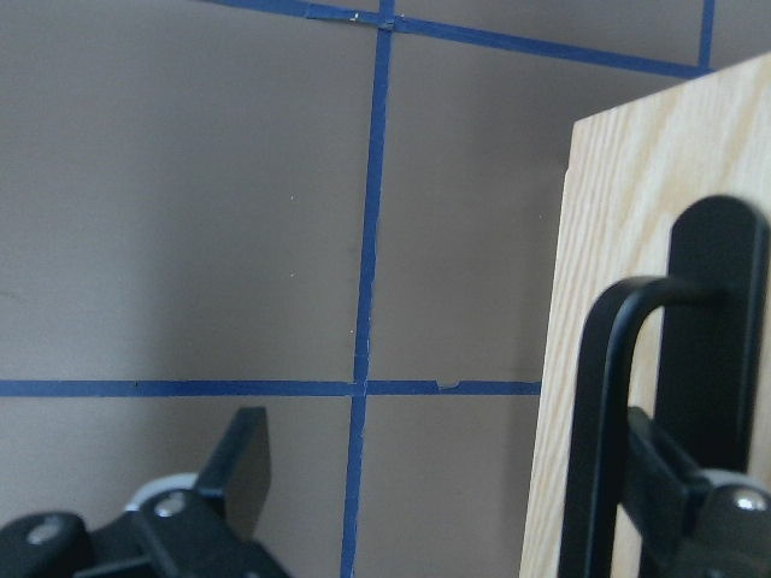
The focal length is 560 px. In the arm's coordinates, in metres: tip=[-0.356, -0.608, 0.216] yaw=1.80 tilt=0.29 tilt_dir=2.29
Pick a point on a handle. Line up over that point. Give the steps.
Handle: at (602, 422)
Spot straight below the gripper: (337, 325)
Error right in the image ≈ 0.031 m
Error up in the image ≈ 0.007 m (measured parallel to the ground, though from here the point appears below the landing spot)
Image right, in the arm's axes = (cos(yaw), sin(yaw)) = (cos(1.80), sin(1.80)) = (-0.227, 0.974)
Image up, in the arm's axes = (-sin(yaw), cos(yaw)) = (-0.974, -0.227)
Move = error right * image right + error up * image up = 0.031 * (-0.227, 0.974) + 0.007 * (-0.974, -0.227) = (-0.014, 0.029) m
New position = tip + move = (-0.356, -0.608) + (-0.014, 0.029) = (-0.370, -0.579) m
Distance to move = sqrt((-0.014)^2 + 0.029^2) = 0.032 m
Lined up before the move (within 0.02 m)? 0.032 >= 0.02, so no
